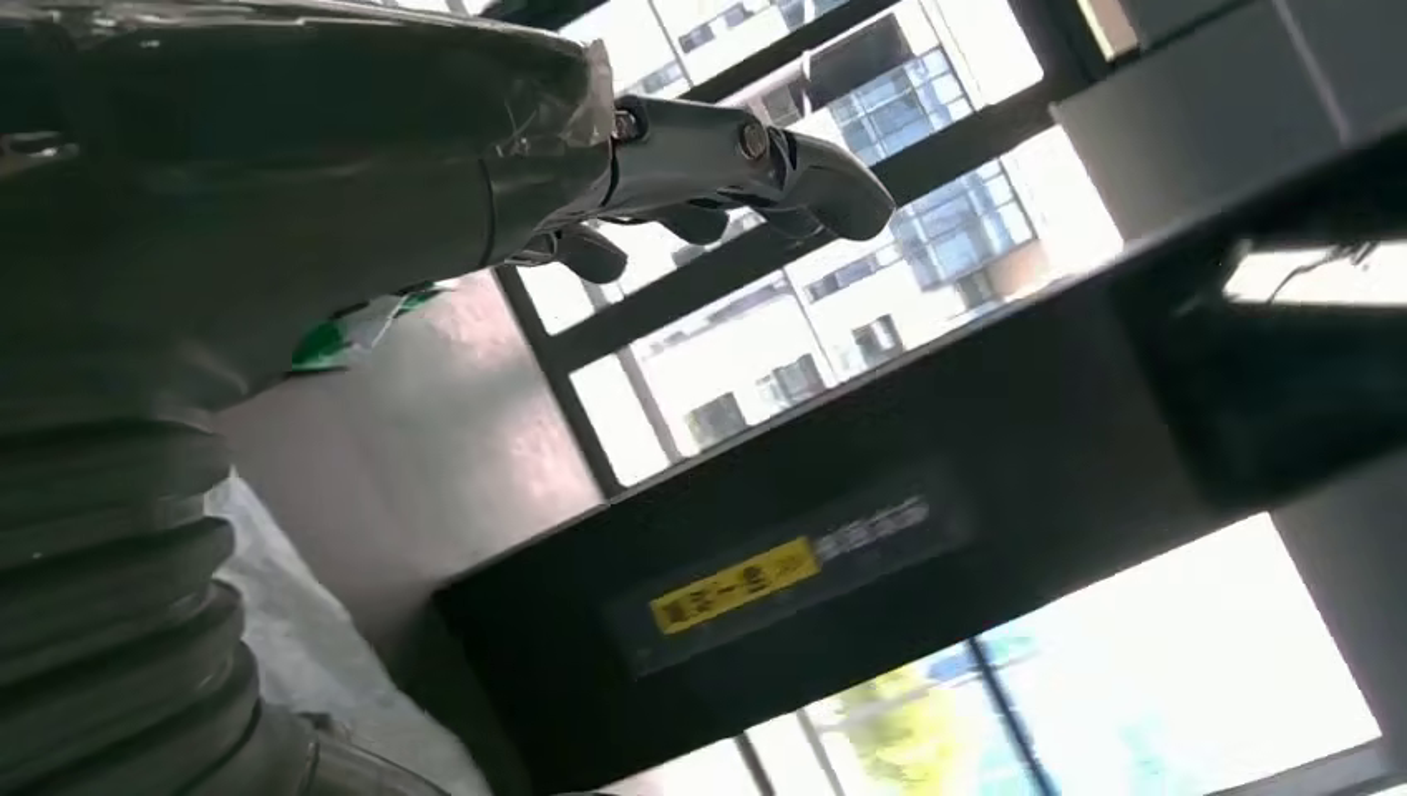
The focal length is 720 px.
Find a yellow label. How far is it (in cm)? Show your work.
Position in the image: (778, 567)
Endpoints: (655, 620), (811, 554)
Apparent size = sqrt((811 - 655)^2 + (620 - 554)^2) = 169 px
Physical size ≈ 8.3 cm
Depth = focal length * physical size / apparent size = 720 * 8.3 / 169 = 35.4 cm
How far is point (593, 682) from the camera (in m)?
0.358
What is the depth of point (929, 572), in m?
0.327
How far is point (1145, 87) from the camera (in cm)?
169.3
